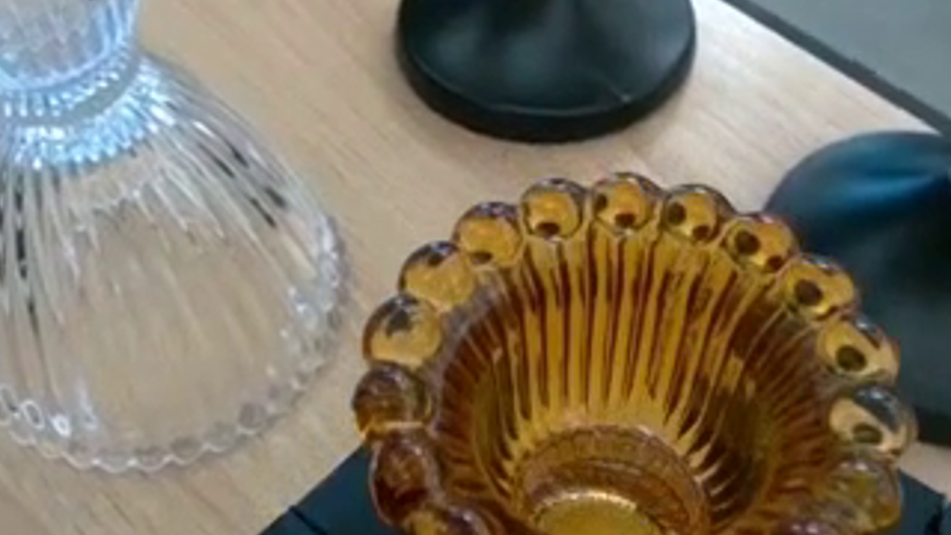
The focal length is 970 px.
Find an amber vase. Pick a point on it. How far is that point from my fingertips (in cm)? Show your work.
Where the fingertips would meet: at (608, 443), depth ≈ 10.9 cm
Amber vase: at (634, 420), depth ≈ 9.7 cm
Ahead = object depth - fingertip depth = 9.7 - 10.9 = -1.2 cm
Right of the fingertips ≈ 0.1 cm
Down from the fingertips ≈ -0.4 cm
Total distance = √(ahead² + right² + down²) = √((-1.2)² + 0.1² + (-0.4)²) = 1.3 cm
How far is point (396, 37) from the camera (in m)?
0.219
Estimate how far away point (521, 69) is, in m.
0.202
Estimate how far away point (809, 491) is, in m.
0.073
